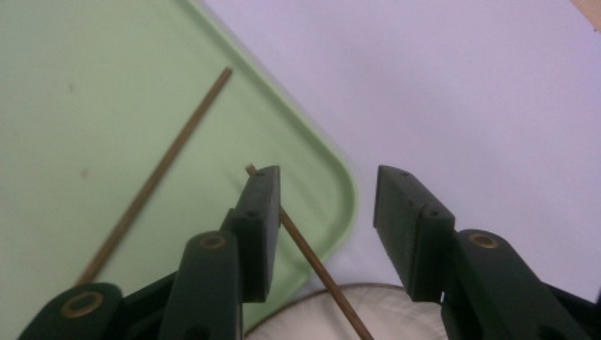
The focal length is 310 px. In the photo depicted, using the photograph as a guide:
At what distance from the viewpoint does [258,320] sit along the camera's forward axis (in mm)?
164

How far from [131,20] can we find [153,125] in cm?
6.5

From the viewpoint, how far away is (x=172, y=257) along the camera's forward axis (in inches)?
6.52

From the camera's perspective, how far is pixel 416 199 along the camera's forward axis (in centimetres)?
7.9

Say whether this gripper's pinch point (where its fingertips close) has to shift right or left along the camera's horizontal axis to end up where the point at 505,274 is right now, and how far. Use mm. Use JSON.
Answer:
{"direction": "right", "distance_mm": 30}

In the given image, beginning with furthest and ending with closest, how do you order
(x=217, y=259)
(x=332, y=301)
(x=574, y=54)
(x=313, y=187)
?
(x=574, y=54) → (x=313, y=187) → (x=332, y=301) → (x=217, y=259)

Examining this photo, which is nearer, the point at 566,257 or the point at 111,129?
the point at 111,129

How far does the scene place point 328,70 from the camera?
0.640 feet

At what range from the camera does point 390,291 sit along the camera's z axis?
0.160 m

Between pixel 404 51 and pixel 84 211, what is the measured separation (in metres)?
0.214

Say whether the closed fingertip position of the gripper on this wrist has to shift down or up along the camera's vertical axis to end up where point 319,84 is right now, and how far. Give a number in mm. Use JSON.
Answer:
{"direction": "up", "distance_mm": 60}

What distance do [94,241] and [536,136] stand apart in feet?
0.914

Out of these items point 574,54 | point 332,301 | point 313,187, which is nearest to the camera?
point 332,301

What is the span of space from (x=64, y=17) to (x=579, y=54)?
1.113 ft

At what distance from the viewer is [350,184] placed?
0.182m

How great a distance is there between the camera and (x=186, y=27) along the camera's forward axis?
0.599 feet

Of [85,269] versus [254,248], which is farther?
[85,269]

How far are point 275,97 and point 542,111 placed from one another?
0.183 m

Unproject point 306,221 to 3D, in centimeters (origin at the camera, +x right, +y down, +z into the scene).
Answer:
(0.4, 3.0, 17.8)

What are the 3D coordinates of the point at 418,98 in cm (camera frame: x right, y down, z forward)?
(7.7, -4.6, 20.0)

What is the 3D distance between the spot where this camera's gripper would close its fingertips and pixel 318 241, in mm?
74

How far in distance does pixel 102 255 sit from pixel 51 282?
27mm

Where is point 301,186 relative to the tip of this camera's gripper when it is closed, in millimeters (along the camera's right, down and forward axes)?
(-8, 3, 67)

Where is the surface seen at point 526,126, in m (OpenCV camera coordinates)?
(0.153, -0.029, 0.207)

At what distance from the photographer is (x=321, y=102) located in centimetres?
19.1

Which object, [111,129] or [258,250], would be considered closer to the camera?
[258,250]

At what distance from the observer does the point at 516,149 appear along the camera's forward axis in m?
0.203
